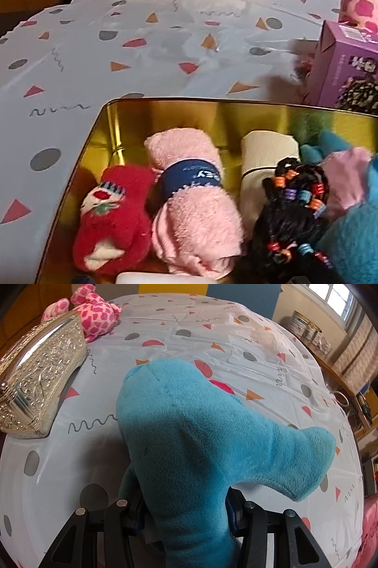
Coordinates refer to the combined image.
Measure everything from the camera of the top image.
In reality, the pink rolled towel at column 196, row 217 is 46 millimeters wide.
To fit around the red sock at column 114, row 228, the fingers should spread 43 millimeters.
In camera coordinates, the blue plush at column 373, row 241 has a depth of 163 millimeters.
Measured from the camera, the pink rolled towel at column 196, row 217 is 192 millimeters away.
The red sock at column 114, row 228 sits 181 millimeters from the camera.
